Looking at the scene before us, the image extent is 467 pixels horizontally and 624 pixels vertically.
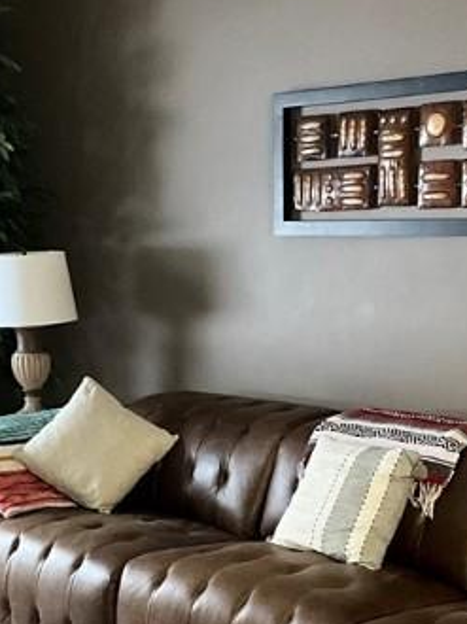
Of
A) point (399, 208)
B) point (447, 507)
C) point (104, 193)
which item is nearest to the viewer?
point (447, 507)

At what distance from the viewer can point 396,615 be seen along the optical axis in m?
2.84

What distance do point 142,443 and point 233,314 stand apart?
72 cm

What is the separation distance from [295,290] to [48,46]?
1644 mm

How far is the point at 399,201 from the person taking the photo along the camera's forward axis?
387 cm

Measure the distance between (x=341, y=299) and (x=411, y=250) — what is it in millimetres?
344

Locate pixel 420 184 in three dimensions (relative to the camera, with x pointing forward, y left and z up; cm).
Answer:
(380, -58, 39)

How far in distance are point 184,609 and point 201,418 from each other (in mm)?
1055

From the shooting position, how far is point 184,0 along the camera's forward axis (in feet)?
15.0

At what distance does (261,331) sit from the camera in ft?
14.4

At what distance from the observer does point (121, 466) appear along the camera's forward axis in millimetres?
3924

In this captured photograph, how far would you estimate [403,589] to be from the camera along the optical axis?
3030mm

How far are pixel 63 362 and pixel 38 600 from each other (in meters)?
1.88

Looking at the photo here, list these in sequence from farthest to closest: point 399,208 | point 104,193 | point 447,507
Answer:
point 104,193 > point 399,208 > point 447,507

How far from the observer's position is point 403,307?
3.92 meters

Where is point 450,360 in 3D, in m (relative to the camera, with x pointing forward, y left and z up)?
(3.79, -0.68, -0.15)

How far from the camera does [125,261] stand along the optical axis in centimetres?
494

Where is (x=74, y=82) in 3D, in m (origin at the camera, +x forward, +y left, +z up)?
(5.07, 0.63, 0.91)

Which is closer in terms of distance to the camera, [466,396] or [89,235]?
[466,396]

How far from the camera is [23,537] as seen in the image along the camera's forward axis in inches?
144

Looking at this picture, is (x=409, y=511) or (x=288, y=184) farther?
(x=288, y=184)

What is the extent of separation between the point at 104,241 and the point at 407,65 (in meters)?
1.64

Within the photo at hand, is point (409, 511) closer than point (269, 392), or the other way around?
point (409, 511)
